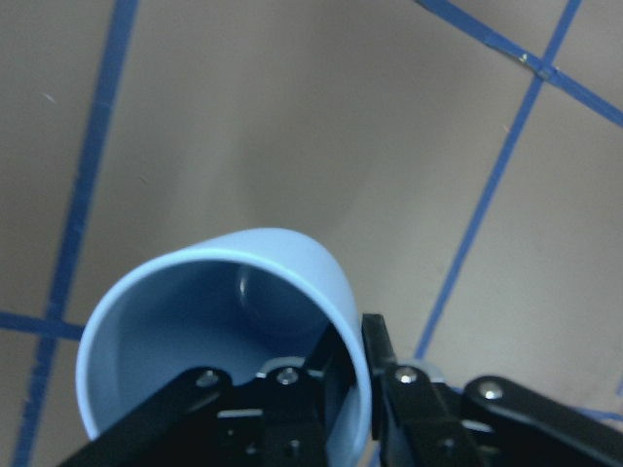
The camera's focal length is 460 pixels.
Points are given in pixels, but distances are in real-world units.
<question>Tell me the distance between the spot at pixel (382,237) and the spot at pixel (328,165). A rough figure will do.</question>
<answer>6 centimetres</answer>
<question>Tell me the distance between the spot at pixel (396,302) and the spot at pixel (506,149). A rough figure will do.</question>
<answer>13 centimetres</answer>
<question>Tell me the distance between the spot at pixel (598,367) and the spot at pixel (328,148). A rough figure will do.</question>
<answer>29 centimetres</answer>
<question>Please identify which of the spot at pixel (598,367) and the spot at pixel (396,302) is nearest the camera.</question>
<answer>the spot at pixel (396,302)</answer>
<question>Please compare the spot at pixel (531,398) and the spot at pixel (382,237) and say which is nearer to the camera.</question>
<answer>the spot at pixel (531,398)</answer>
<question>How far away from the viewer does the spot at pixel (328,148) sit? A rough figure will do.</question>
<answer>27 centimetres</answer>
